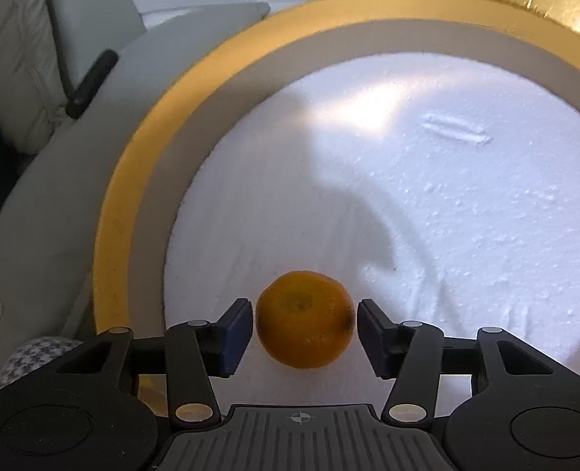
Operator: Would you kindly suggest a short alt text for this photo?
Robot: Gripper fingers around an orange fruit
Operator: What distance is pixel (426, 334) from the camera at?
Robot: Approximately 89 millimeters.
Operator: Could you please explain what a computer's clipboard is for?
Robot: It temporarily holds copied or cut content so that it can be pasted elsewhere.
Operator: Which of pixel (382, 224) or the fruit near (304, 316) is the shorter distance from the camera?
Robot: The fruit near (304, 316) is closest.
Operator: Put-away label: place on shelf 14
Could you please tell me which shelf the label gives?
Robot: Shelf 14
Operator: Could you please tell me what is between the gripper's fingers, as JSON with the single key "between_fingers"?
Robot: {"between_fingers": "a small orange fruit"}
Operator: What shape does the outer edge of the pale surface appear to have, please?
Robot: Its visible edge is curved, as if it were round.
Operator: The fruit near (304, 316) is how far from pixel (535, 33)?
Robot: roughly 273 millimeters
